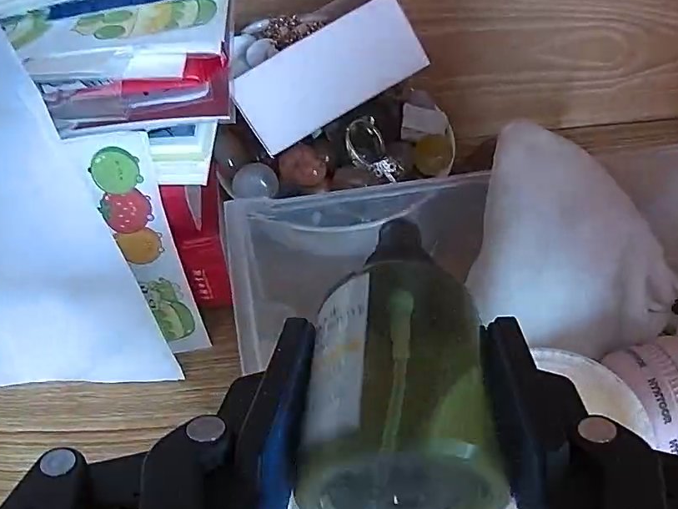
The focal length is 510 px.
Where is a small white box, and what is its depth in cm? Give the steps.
Location: (363, 53)
Endpoints: (246, 121), (410, 25)
Apparent size = √((410 - 246)² + (121 - 25)²) = 190 px
Actual size ≈ 7.1 cm
Distance from the camera = focal length × actual size / apparent size = 510 × 7.1 / 190 = 19.1 cm
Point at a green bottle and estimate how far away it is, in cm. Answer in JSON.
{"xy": [400, 456], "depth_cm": 7.6}
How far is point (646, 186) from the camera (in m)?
0.220
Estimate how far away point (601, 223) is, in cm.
16.2
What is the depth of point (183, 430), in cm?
7.4
